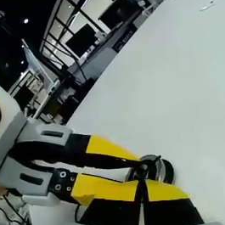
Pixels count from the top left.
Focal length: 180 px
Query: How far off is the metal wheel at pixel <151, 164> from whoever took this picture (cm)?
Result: roughly 13.6 centimeters
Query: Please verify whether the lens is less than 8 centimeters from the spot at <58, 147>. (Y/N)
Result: N
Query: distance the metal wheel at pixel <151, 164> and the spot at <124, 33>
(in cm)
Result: roughly 221.3 centimeters
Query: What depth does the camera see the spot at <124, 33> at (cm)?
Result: roughly 209.4 centimeters
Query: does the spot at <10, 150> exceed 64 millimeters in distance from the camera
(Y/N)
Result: Y
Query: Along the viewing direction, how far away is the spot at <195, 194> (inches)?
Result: roughly 4.2 inches
